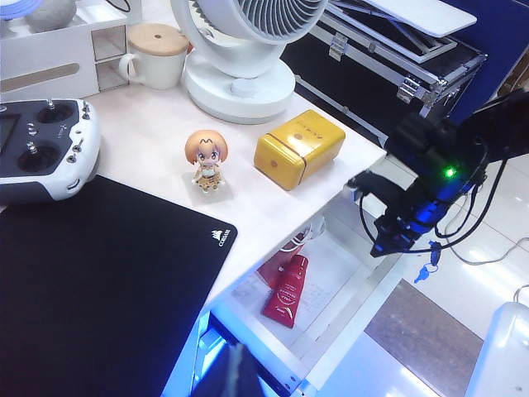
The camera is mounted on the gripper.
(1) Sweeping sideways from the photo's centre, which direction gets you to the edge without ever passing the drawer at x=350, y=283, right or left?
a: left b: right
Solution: a
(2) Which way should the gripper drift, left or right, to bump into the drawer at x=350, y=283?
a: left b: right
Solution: b
